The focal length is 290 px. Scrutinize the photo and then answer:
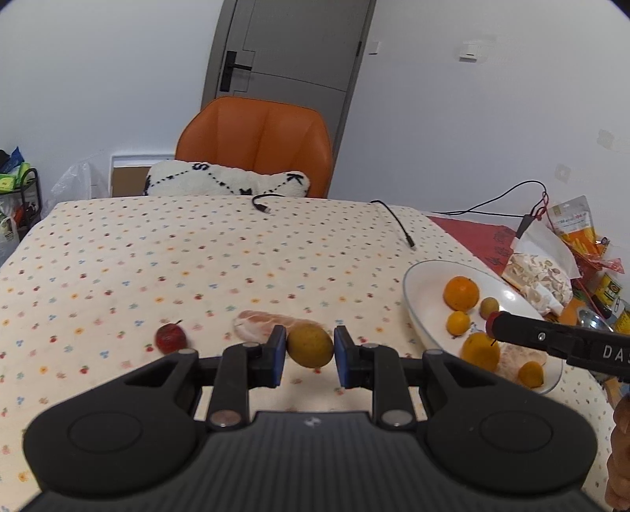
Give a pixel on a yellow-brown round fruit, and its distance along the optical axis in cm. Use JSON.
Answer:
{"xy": [309, 345], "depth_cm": 13.4}

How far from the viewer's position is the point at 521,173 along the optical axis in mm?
768

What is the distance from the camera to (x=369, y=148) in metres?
1.506

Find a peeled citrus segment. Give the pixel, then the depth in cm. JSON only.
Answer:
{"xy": [259, 323], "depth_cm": 21.3}

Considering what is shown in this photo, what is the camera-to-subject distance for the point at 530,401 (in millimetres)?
54

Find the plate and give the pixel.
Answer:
[417, 310]

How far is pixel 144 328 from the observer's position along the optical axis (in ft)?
0.665

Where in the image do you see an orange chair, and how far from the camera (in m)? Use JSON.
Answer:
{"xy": [256, 138], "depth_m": 0.844}

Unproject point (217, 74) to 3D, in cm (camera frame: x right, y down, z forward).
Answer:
(-49.6, -98.9, 124.9)

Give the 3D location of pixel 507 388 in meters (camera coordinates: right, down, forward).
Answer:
(0.053, 0.034, 0.061)

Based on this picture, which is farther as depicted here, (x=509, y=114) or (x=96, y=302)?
(x=509, y=114)

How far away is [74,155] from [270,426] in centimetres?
178.5

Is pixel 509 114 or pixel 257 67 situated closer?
pixel 509 114

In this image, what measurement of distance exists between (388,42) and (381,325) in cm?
164.5

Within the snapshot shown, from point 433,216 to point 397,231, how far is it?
0.229m

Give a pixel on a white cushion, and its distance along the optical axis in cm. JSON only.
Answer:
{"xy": [221, 182], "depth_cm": 75.4}

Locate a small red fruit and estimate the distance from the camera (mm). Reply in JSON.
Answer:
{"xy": [171, 337], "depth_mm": 183}

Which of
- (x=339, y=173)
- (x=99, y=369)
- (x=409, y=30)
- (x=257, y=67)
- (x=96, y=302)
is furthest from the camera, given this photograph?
(x=339, y=173)

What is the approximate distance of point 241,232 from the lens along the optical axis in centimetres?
37.1

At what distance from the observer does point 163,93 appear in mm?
1194

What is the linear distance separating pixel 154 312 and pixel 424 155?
1248 millimetres

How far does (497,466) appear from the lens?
0.038 m

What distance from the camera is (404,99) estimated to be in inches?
48.02
